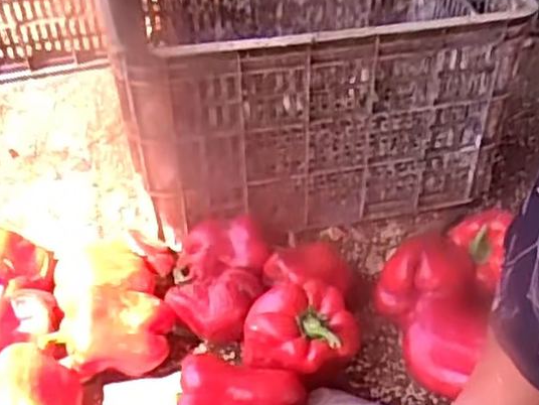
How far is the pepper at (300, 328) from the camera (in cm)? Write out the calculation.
Edges: (243, 331), (360, 331)
Actual size ≈ 12.6 cm
Apparent size = 360 - 243 = 117 px
Focal length ≈ 730 px
Depth = focal length × actual size / apparent size = 730 × 12.6 / 117 = 78.6 cm
